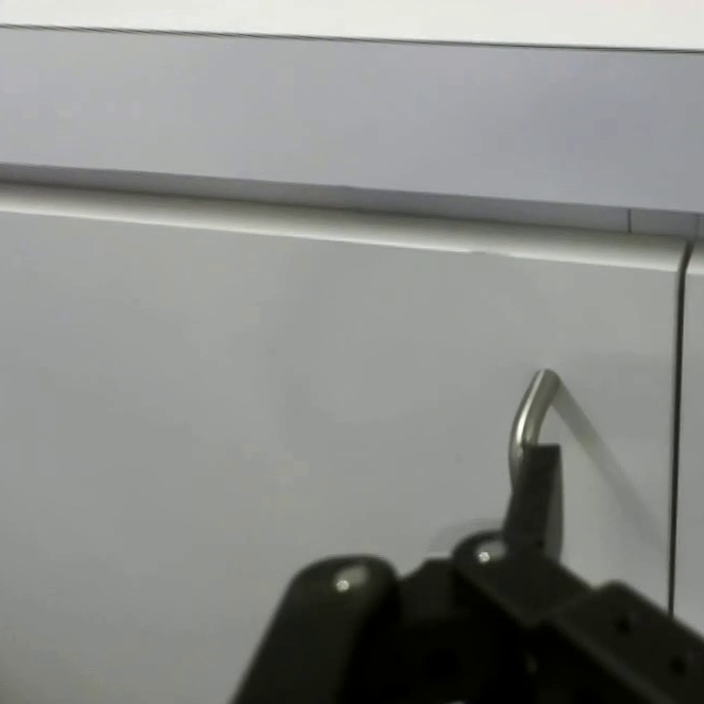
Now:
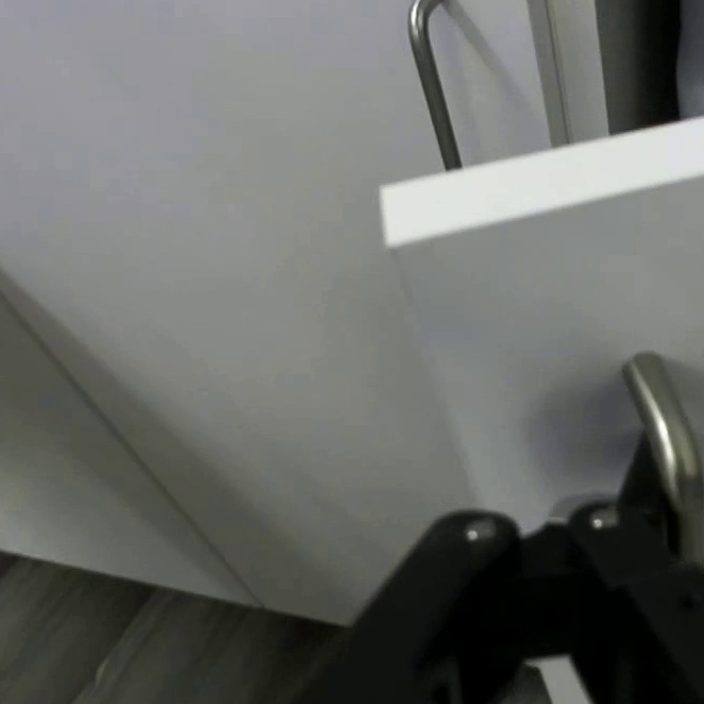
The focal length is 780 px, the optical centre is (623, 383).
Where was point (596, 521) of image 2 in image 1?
on the gripper
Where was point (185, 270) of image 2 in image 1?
[124, 612]
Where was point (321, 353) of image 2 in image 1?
out of view
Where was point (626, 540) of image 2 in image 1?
on the gripper
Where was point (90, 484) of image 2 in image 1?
out of view
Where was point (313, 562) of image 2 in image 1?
out of view
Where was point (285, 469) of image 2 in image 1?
out of view
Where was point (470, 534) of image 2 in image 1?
on the gripper
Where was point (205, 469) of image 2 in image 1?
out of view
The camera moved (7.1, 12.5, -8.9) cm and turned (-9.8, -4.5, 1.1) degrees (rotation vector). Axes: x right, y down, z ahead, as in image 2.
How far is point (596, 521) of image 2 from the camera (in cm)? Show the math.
Same point in image 1: it moves with the camera, so can't triangulate
Depth by eye ≈ 12.4 cm
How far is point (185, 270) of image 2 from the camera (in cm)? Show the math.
Same point in image 1: (124, 612)
Lens distortion: small
Without the rotation = (124, 612) rotated by (9.8, 4.5, -1.1) degrees = (224, 474)
Parallax in y = 474 − 270 = 204 px
Pixels from centre = 474 − 383 = 91 px
Depth = (focal length × move down − pixels from centre × move ahead) ÷ parallax = (780 × 12.5 − 91 × (-8.9)) ÷ 204 = (9750 − (-809.9)) ÷ 204 = 10559.9 ÷ 204 = 51.8 cm
